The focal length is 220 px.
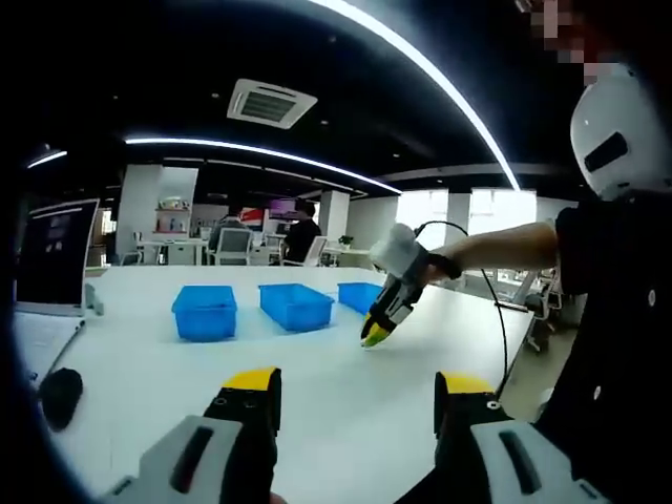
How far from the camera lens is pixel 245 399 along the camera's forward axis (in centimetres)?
7.2

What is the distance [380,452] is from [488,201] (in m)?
4.50

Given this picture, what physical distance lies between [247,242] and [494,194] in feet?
13.89

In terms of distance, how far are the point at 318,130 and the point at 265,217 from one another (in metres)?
2.21

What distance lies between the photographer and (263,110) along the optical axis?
6.376 ft

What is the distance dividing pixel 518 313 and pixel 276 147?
3.91 meters

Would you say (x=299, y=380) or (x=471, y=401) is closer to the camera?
(x=471, y=401)

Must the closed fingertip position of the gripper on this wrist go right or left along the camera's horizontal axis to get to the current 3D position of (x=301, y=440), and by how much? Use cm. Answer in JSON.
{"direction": "left", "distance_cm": 4.0}

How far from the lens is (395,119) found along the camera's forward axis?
229.3 centimetres

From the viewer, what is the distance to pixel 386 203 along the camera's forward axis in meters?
4.73

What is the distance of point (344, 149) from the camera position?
332.2 cm

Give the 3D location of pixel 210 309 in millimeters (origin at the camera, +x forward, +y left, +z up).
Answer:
(305, 225, -66)

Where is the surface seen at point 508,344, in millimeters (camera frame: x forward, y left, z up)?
(386, -364, -174)

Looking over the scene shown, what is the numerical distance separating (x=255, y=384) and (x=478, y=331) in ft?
1.81

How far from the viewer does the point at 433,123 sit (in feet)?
7.28

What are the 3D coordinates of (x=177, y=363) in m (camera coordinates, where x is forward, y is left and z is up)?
(0.206, 0.225, -0.125)

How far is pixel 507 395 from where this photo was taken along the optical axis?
1.10m

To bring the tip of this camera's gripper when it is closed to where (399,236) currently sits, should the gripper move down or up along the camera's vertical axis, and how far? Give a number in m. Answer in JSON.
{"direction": "up", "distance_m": 0.098}

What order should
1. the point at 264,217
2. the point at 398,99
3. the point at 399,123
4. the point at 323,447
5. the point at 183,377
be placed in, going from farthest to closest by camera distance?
the point at 264,217, the point at 399,123, the point at 398,99, the point at 183,377, the point at 323,447

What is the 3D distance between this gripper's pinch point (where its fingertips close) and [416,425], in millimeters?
144

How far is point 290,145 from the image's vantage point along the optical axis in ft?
10.56

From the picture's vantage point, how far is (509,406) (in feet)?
3.19

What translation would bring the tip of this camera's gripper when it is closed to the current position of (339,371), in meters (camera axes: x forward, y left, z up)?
(0.152, 0.010, -0.088)

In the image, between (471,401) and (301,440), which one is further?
(301,440)

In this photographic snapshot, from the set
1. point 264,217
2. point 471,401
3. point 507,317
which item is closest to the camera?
point 471,401

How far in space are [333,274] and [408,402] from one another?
0.94m

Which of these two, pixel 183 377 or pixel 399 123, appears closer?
pixel 183 377
